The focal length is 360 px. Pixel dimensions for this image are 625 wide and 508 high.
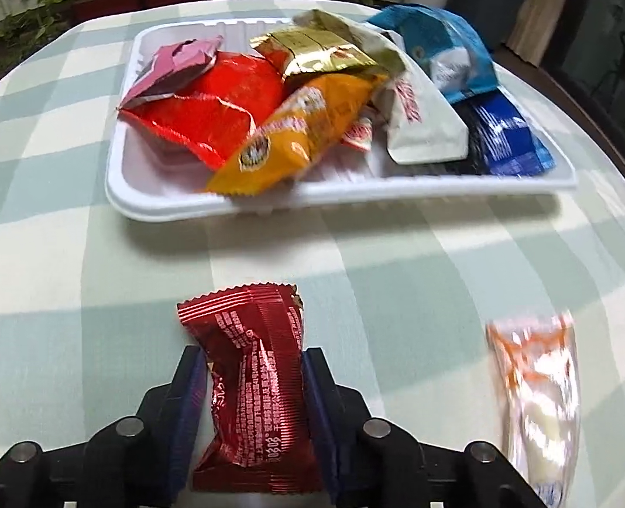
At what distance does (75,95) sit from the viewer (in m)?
0.215

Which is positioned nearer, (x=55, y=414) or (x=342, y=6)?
(x=55, y=414)

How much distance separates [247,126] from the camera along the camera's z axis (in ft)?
0.526

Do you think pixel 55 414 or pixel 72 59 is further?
pixel 72 59

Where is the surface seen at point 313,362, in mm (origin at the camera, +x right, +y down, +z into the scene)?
(1, 34, 109)

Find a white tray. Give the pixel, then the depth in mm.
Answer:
(168,203), 127 mm

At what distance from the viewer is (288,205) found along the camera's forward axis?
0.472ft

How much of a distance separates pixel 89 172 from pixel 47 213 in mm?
35

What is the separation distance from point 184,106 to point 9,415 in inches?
6.26

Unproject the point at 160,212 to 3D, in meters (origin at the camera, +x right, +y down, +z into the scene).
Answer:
(-0.057, -0.016, 0.127)

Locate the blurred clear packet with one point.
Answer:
[537,402]

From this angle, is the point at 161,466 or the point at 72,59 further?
the point at 72,59

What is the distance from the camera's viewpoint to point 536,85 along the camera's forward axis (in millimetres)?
1835

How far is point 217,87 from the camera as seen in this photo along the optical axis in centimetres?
16.4

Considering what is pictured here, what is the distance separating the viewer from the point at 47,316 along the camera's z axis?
0.392 ft

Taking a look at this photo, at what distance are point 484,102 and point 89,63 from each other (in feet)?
1.092

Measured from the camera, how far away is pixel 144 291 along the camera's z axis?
13.7 centimetres

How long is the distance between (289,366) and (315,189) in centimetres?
7.1

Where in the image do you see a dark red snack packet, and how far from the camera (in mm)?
[254,397], 110 mm

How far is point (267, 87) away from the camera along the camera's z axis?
0.576ft
